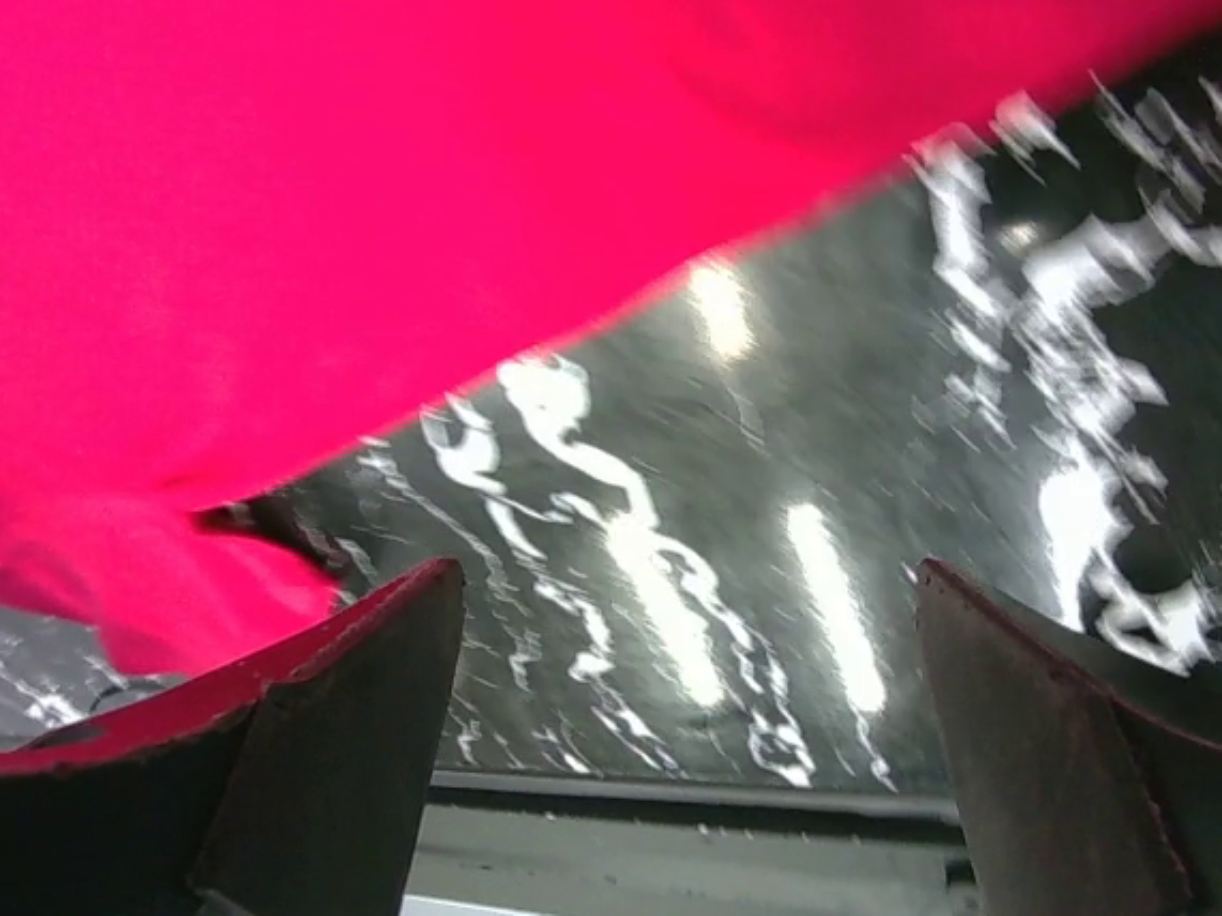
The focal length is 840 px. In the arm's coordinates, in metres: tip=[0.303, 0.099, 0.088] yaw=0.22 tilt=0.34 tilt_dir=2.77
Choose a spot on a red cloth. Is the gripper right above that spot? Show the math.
Red cloth: at (429, 185)
Going straight down, the gripper lands at: (777, 351)
Gap right in the picture ≈ -0.087 m
Gap up in the picture ≈ 0.036 m
Picture right, in the arm's axes = (cos(yaw), sin(yaw)) = (cos(0.22), sin(0.22)) = (0.976, 0.218)
Picture up, in the arm's axes = (-sin(yaw), cos(yaw)) = (-0.218, 0.976)
Move = gap right · picture right + gap up · picture up = -0.087 · (0.976, 0.218) + 0.036 · (-0.218, 0.976) = (-0.093, 0.016) m
Target = tip + move = (0.303, 0.099) + (-0.093, 0.016) = (0.210, 0.115) m
Length of the move = √((-0.093)² + 0.016²) = 0.094 m
Lined up (within 0.02 m)? 0.094 ≥ 0.02, so no
